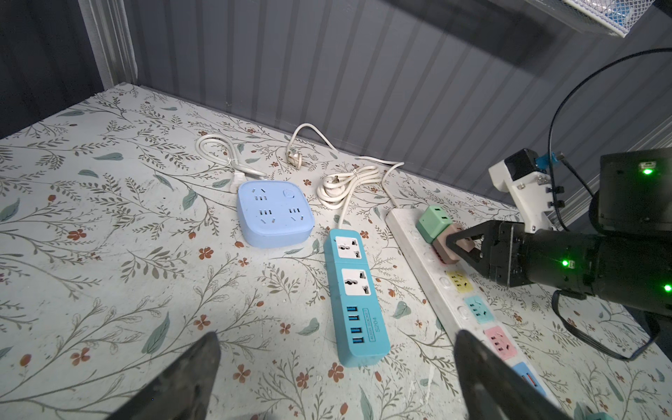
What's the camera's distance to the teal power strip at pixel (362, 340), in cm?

24.8 cm

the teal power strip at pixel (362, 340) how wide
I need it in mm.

55 mm

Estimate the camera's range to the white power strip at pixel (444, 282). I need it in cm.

33.9 cm

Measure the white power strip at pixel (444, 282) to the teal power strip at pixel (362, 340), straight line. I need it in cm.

16.0 cm

